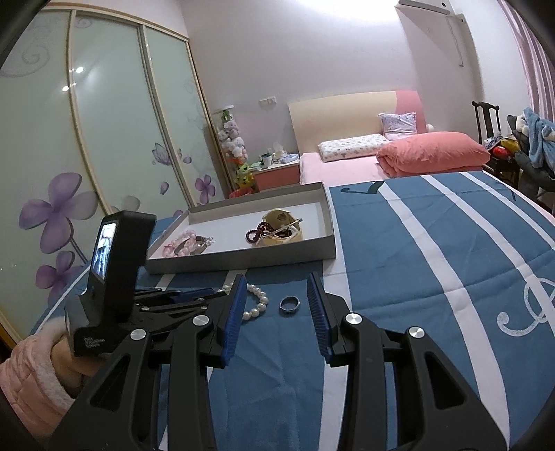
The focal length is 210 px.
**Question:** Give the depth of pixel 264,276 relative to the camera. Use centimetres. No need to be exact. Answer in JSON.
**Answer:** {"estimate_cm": 27}

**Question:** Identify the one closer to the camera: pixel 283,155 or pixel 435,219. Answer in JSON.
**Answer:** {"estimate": "pixel 435,219"}

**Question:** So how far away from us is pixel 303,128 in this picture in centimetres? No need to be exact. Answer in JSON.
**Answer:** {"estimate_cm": 204}

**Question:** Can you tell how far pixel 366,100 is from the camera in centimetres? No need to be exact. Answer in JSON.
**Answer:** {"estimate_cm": 179}

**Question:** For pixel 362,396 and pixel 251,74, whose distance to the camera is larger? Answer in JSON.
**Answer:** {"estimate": "pixel 251,74"}

